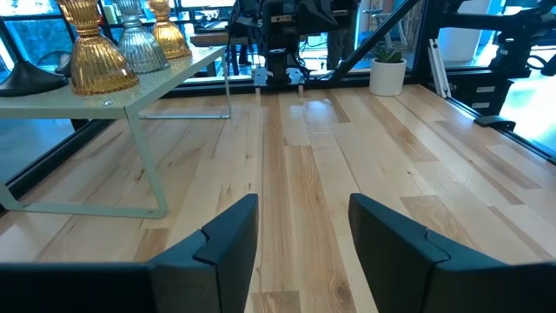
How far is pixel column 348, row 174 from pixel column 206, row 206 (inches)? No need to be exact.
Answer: 8 in.
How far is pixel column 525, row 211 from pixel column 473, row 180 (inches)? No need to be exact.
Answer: 3 in.
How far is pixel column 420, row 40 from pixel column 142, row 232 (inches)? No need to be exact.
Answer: 29 in.
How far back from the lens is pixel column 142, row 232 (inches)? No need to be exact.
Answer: 13 in.
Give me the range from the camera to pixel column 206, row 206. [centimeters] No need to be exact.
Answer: 35 cm.
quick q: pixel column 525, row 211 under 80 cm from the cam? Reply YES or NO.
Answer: YES.
